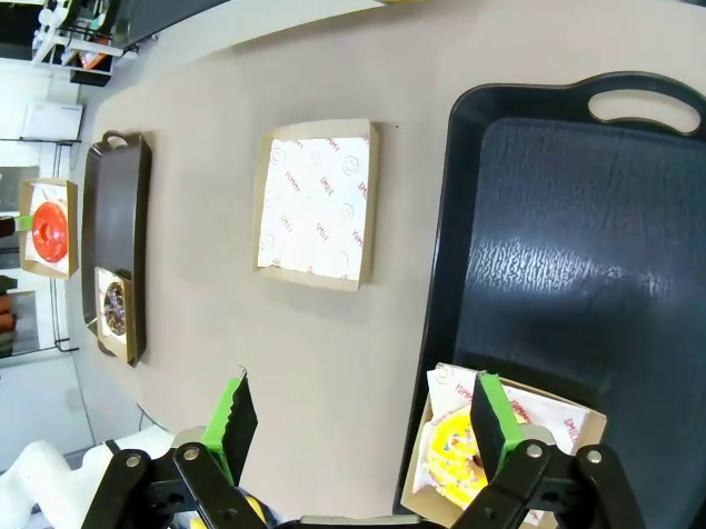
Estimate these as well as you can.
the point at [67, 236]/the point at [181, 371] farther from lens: the point at [181, 371]
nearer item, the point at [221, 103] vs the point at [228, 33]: the point at [221, 103]
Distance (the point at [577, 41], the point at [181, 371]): 62.2 centimeters
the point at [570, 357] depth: 25.8 centimeters
